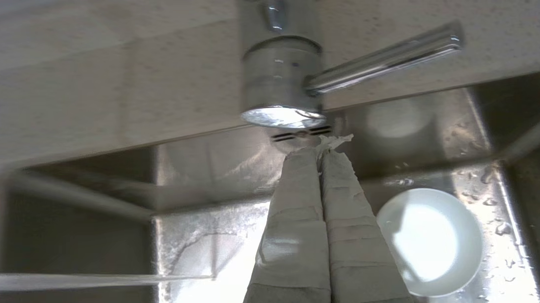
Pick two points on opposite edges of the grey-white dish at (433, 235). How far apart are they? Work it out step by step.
Real size ≈ 13.0 cm
Opposite edges: (412, 189), (458, 290)
Size in pixels = sqrt((458 - 412)^2 + (290 - 189)^2) = 111 px
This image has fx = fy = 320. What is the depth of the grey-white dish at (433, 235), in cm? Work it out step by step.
Depth = focal length * real size / size in pixels = 320 * 13.0 / 111 = 37.5 cm
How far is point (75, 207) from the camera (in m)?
0.33
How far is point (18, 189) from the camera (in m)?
0.27
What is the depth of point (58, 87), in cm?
25.5
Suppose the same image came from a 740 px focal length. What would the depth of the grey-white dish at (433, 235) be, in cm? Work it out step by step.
Depth = focal length * real size / size in pixels = 740 * 13.0 / 111 = 86.7 cm
